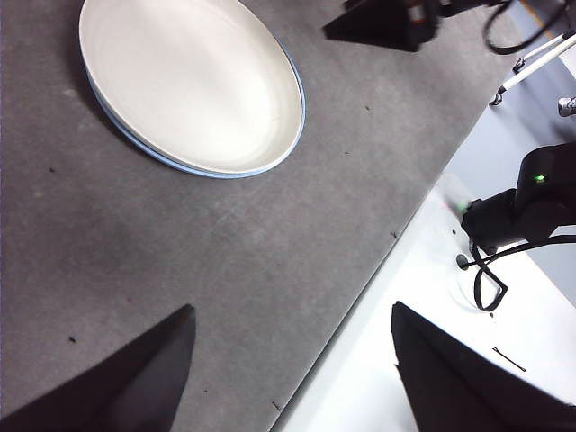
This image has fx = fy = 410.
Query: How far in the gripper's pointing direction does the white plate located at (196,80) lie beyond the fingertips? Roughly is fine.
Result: around 30 centimetres
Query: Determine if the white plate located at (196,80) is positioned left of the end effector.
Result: yes
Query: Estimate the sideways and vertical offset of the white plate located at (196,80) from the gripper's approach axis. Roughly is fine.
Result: left 9 centimetres / up 6 centimetres
